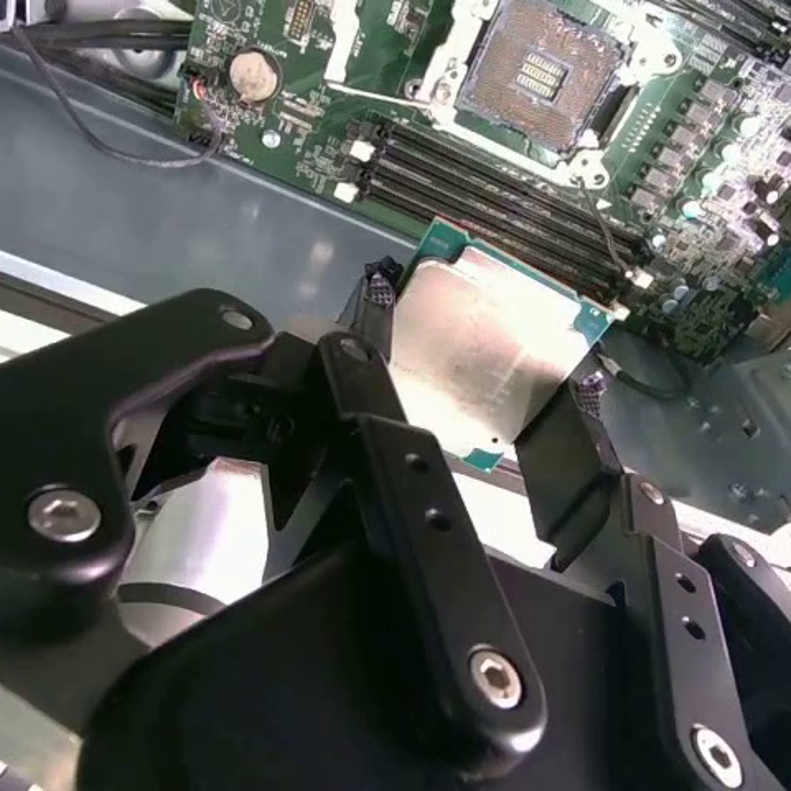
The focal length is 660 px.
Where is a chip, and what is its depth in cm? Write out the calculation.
Pixel: (544, 66)
Edge pixels: (483, 44), (596, 105)
Span in pixels = √((596 − 483)² + (105 − 44)²) = 128 px
Physical span ≈ 5.6 cm
Distance = focal length × physical span ÷ span in pixels = 660 × 5.6 ÷ 128 = 28.9 cm
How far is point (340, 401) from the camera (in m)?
0.100
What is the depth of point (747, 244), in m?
0.322
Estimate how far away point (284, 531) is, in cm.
10.7
